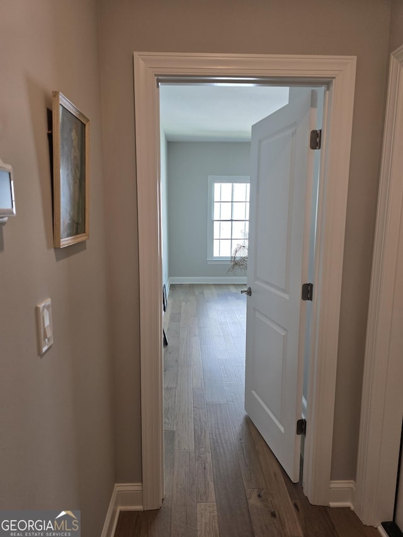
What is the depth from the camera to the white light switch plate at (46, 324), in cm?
91.5
